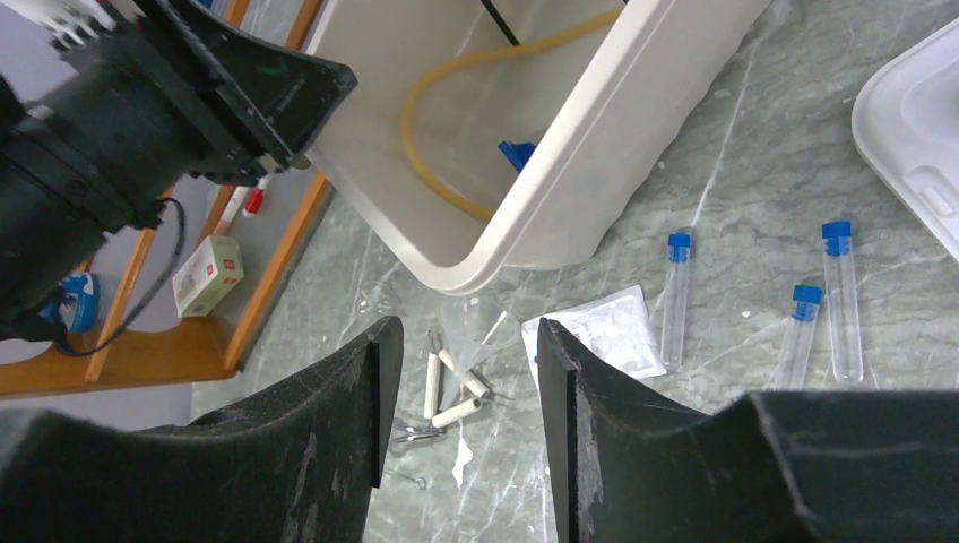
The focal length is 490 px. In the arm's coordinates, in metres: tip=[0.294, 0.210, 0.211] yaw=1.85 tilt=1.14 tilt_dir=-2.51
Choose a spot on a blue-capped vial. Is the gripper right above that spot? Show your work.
Blue-capped vial: at (681, 240)
Going straight down, the gripper lands at: (669, 336)
Gap right in the image ≈ 0.012 m
Gap up in the image ≈ 0.059 m
Image right, in the arm's axes = (cos(yaw), sin(yaw)) = (cos(1.85), sin(1.85)) = (-0.276, 0.961)
Image up, in the arm's axes = (-sin(yaw), cos(yaw)) = (-0.961, -0.276)
Move = gap right × image right + gap up × image up = 0.012 × (-0.276, 0.961) + 0.059 × (-0.961, -0.276) = (-0.060, -0.005) m
Target = tip + move = (0.294, 0.210) + (-0.060, -0.005) = (0.234, 0.205) m
Distance to move = √((-0.060)² + (-0.005)²) = 0.060 m
Lined up (within 0.02 m)? 0.060 ≥ 0.02, so no
